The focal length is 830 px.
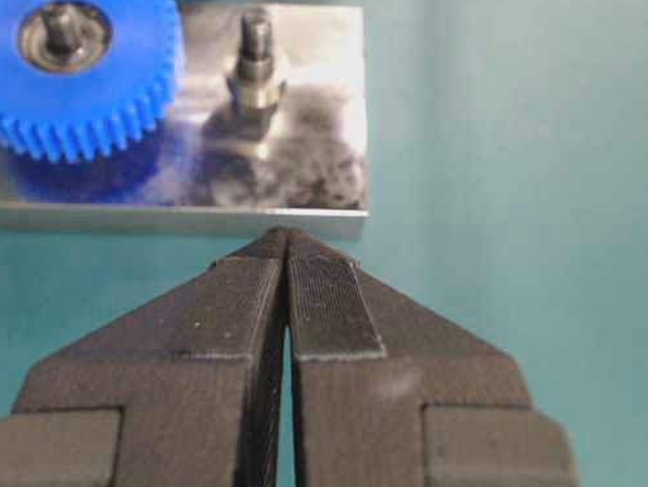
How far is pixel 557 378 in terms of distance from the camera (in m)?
0.32

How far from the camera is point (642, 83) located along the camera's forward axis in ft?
1.24

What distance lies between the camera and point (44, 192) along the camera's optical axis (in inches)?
12.31

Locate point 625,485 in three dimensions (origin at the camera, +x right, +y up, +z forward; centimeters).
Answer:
(11.0, -8.8, 30.6)

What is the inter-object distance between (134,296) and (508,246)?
15.1 cm

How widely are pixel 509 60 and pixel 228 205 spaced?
152 mm

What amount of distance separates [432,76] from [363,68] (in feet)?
0.10

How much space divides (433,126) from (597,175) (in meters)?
0.07

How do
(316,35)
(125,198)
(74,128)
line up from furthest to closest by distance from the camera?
1. (316,35)
2. (125,198)
3. (74,128)

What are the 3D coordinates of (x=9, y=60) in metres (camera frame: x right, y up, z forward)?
(-0.109, 0.064, 0.283)

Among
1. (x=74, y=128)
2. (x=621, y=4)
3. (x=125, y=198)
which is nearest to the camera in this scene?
(x=74, y=128)

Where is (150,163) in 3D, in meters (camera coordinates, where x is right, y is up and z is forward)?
(-0.068, 0.031, 0.320)

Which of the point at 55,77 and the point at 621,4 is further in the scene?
the point at 621,4

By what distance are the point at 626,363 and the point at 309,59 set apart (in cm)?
17.5

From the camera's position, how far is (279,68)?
319mm

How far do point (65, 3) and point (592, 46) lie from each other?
23.5 centimetres

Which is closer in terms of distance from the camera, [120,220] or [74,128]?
[74,128]

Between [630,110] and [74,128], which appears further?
[630,110]

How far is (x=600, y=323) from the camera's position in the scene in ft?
1.08

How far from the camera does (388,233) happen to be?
33.8cm

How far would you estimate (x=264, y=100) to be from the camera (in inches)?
12.63

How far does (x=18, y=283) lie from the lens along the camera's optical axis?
0.32 metres

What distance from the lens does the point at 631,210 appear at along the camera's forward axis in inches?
13.82
